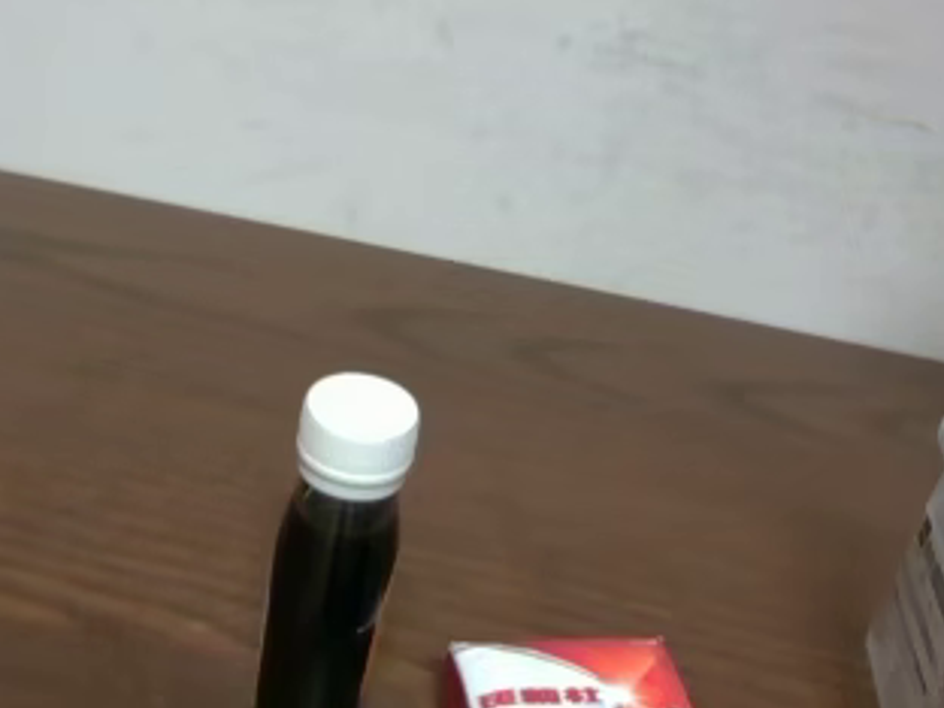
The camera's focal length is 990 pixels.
Give me the direct distance from the white cap at pixel (364, 416) to the bottle at pixel (337, 552). Measure in cm.
Answer: About 3.7 cm.
I'd like to know the width of the white cap at pixel (364, 416). Measure in cm.
Answer: About 2.8 cm.
I'd like the distance from the camera to the bottle at pixel (337, 552). Measure in cm.
Answer: About 25.0 cm.
